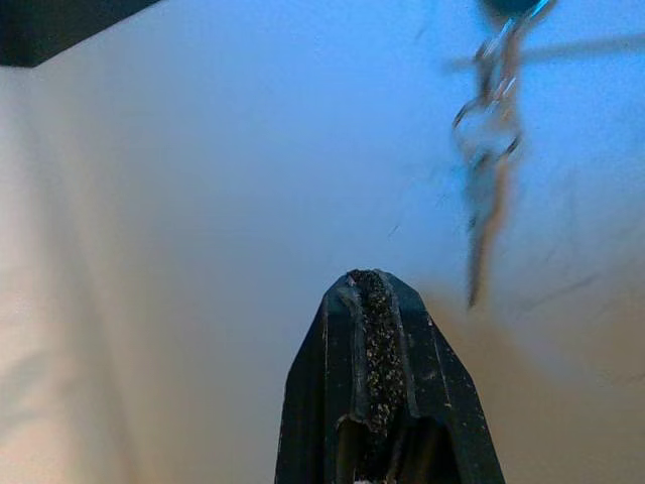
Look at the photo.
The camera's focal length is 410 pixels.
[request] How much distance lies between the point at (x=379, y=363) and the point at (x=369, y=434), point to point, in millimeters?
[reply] 12 millimeters
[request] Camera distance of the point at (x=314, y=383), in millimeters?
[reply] 72 millimeters
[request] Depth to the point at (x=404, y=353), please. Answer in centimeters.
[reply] 7.5 centimeters
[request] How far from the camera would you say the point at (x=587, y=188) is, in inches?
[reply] 3.7 inches
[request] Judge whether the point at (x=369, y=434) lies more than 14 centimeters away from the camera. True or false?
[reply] false
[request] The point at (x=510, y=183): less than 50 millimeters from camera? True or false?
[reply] false
